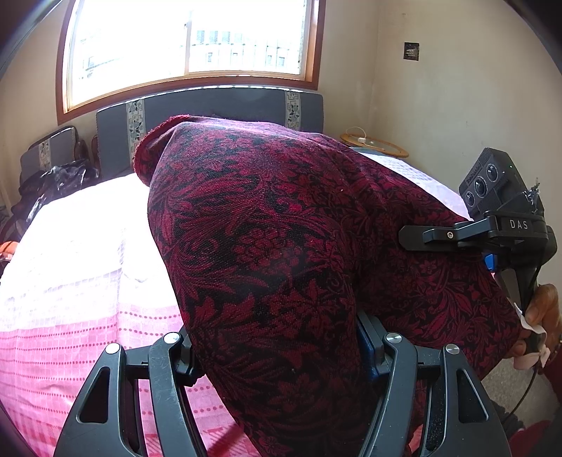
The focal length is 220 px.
Work out how far the surface at (429, 314) is from the camera's viewpoint. [centimeters]
Approx. 12.0 centimeters

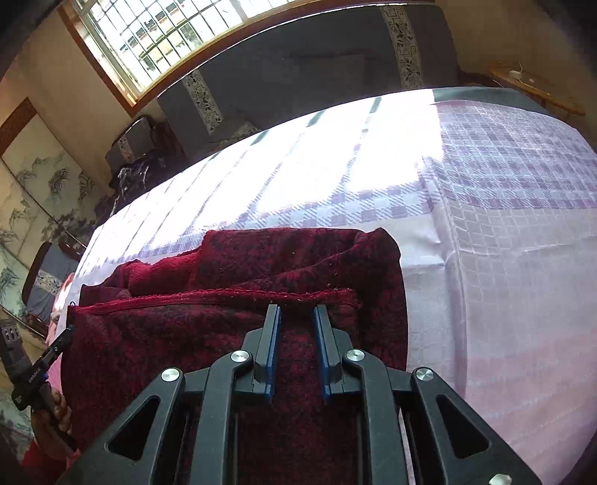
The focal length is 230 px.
Work out how far the surface at (258, 81) is from the camera's viewpoint. [centimeters]
Approx. 84.5 centimeters

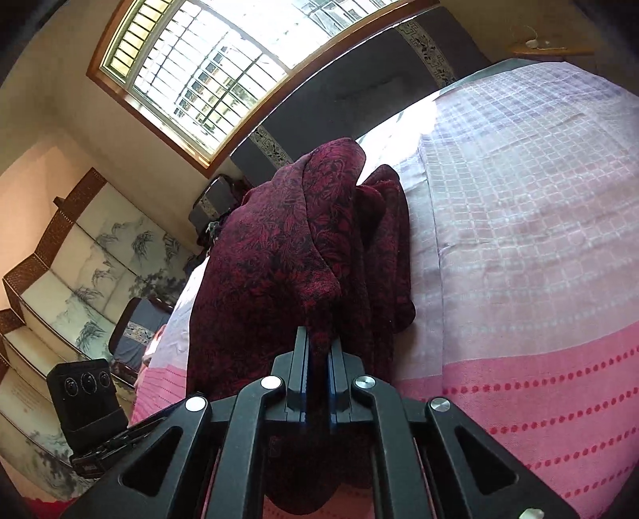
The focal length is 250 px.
Work out how far the surface at (166, 260) is from the camera's viewpoint. [centimeters]
Approx. 195.4 centimeters

